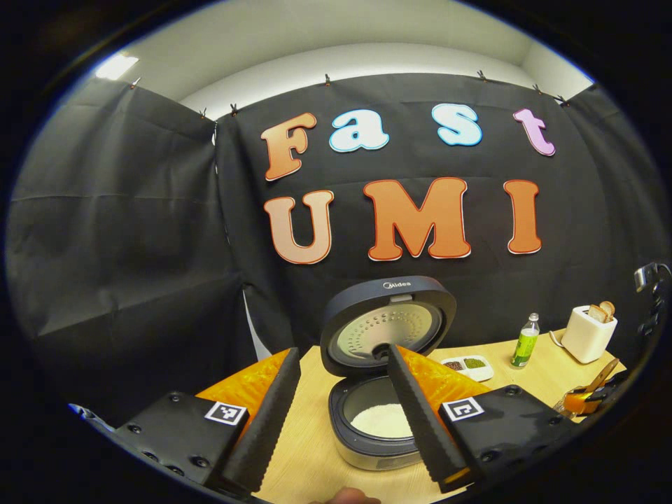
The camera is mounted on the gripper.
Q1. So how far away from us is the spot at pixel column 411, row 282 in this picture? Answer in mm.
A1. Roughly 293 mm.

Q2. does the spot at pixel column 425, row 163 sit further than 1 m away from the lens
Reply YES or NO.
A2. NO

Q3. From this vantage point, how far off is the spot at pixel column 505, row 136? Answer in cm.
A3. Looks like 57.7 cm.

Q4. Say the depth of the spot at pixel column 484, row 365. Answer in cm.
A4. Depth: 51.2 cm.

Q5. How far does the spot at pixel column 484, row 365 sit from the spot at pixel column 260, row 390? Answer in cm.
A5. My estimate is 74.5 cm.

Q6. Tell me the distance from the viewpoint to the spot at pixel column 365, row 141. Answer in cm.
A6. I'd say 76.1 cm.

